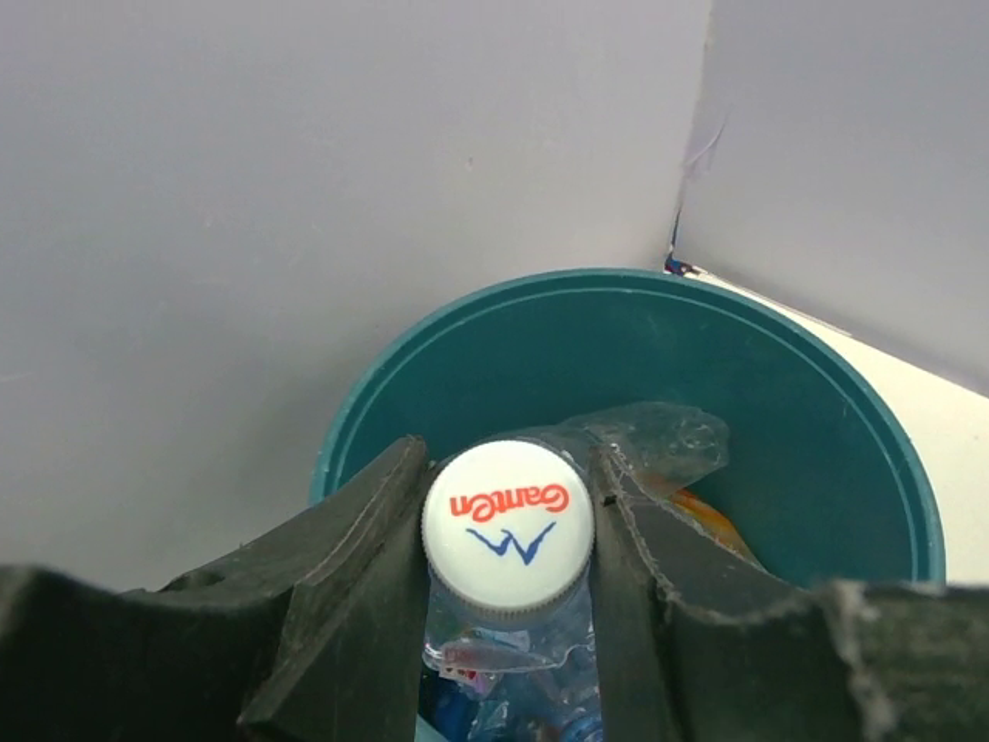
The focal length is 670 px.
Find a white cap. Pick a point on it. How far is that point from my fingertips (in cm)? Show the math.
Where the fingertips would meet: at (507, 455), depth ≈ 14.9 cm
White cap: at (509, 509), depth ≈ 11.6 cm
Ahead = object depth − fingertip depth = 11.6 − 14.9 = -3.3 cm
Right of the fingertips ≈ 0.1 cm
Down from the fingertips ≈ 0.6 cm
Straight-line distance = √(ahead² + right² + down²) = √((-3.3)² + 0.1² + 0.6²) = 3.4 cm
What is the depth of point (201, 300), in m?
0.29
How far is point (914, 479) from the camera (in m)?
0.27
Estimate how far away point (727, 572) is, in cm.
7.7
